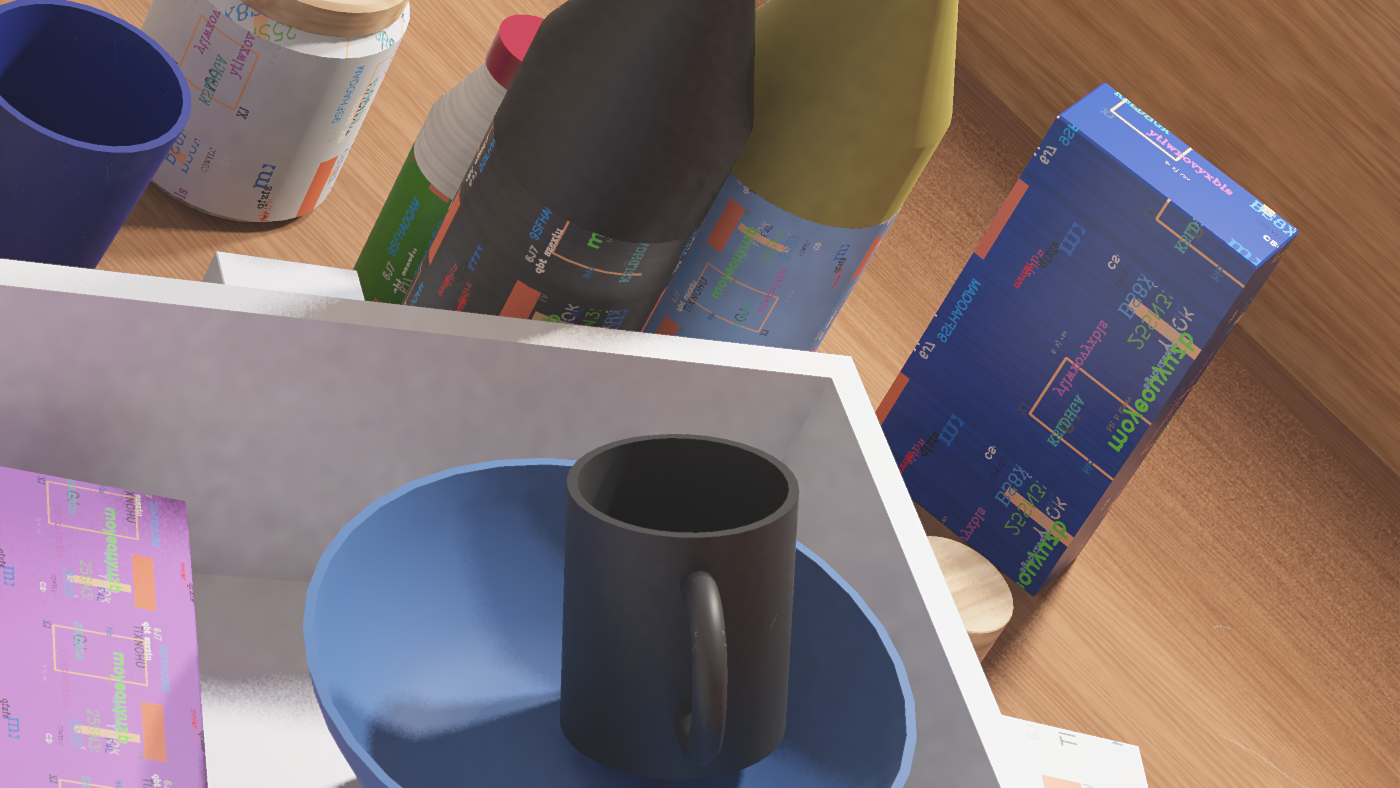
the mug at (677, 605)-the box at (1075, 335) closer to camera = the mug
est. distance the box at (1075, 335) to the mug at (677, 605) = 0.32 metres
range to the spot at pixel (628, 334) = 1.25 metres
the spot at pixel (628, 334)–the spot at pixel (254, 786) distance = 0.19 metres
distance from camera to the spot at pixel (433, 92) = 1.51 metres
